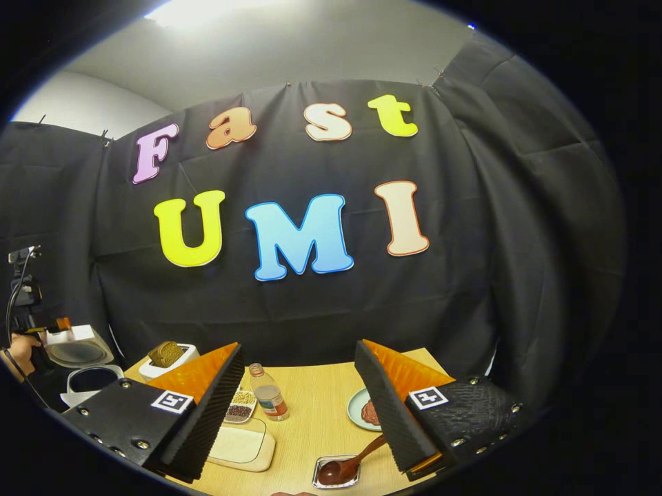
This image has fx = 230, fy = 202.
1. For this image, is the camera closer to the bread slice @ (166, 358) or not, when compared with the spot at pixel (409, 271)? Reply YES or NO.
YES
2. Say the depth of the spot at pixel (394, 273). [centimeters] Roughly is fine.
74 cm
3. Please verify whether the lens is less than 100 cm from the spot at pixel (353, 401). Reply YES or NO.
YES
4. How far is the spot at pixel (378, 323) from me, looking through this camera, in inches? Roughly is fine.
29 in
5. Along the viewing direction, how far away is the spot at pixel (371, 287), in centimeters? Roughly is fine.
74 cm
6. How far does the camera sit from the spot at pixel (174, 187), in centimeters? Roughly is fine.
69 cm
